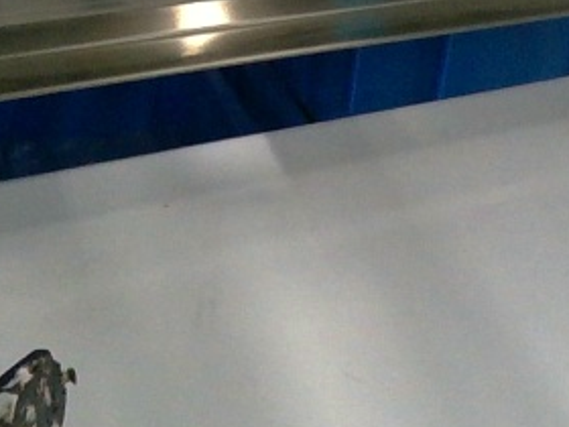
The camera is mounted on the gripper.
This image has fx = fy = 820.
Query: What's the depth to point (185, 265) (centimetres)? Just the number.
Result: 37.6
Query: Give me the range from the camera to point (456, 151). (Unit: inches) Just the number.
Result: 17.5
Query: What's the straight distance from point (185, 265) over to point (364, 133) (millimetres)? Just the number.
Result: 132
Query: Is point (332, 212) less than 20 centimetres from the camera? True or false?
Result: False
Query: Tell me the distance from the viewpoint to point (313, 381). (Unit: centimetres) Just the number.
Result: 34.0
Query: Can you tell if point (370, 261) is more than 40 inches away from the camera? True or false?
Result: False
